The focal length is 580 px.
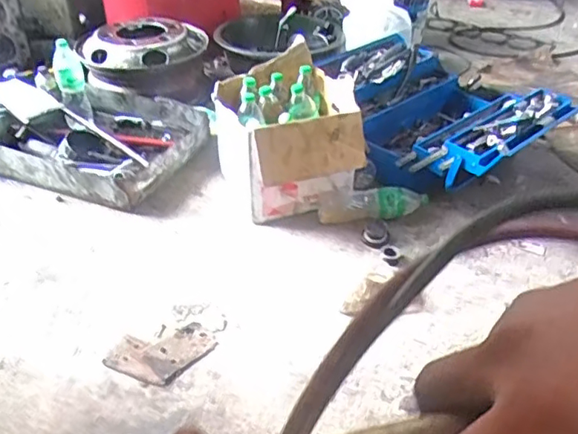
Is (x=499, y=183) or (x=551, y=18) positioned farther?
(x=551, y=18)

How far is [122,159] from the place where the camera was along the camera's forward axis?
1.494 m

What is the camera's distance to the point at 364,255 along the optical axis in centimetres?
125.7

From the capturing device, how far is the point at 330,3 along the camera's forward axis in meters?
1.893

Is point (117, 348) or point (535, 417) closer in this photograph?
point (535, 417)

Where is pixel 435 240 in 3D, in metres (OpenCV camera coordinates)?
(0.336, 0.054, 1.327)

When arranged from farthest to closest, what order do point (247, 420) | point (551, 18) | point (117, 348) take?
point (551, 18) > point (117, 348) > point (247, 420)

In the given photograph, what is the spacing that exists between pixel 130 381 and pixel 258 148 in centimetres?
51.2

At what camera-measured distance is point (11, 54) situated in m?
1.824

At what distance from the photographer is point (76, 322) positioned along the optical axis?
111.7 centimetres

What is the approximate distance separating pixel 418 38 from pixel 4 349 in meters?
1.444

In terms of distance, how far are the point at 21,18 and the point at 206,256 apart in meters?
1.102

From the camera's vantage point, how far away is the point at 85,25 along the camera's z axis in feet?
6.989

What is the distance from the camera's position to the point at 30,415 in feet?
3.175

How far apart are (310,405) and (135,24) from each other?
5.166 ft

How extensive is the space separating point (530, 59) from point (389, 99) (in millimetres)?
827

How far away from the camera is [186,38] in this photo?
1.676 metres

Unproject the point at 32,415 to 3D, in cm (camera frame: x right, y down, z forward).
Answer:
(-43.0, 33.1, 97.0)

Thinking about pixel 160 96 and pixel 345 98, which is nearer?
pixel 345 98

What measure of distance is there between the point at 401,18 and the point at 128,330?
1.149 m

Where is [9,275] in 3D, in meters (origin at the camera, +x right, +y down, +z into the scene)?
(-0.584, 0.122, 1.210)

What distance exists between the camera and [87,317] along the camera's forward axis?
112.7 cm

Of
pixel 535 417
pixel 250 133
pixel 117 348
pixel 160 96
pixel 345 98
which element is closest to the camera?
pixel 535 417
